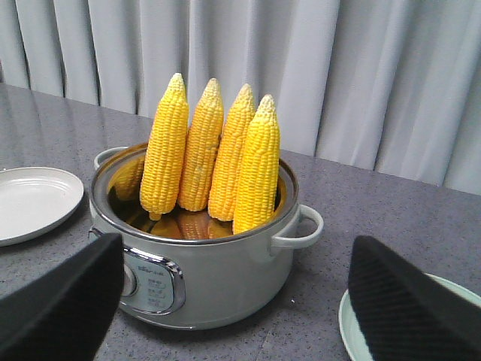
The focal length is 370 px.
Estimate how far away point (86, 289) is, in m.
0.09
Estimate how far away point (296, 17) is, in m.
0.70
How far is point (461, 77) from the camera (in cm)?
62.7
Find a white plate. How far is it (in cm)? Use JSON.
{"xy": [39, 195], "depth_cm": 61.6}
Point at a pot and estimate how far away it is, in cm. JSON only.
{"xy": [198, 276], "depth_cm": 35.1}
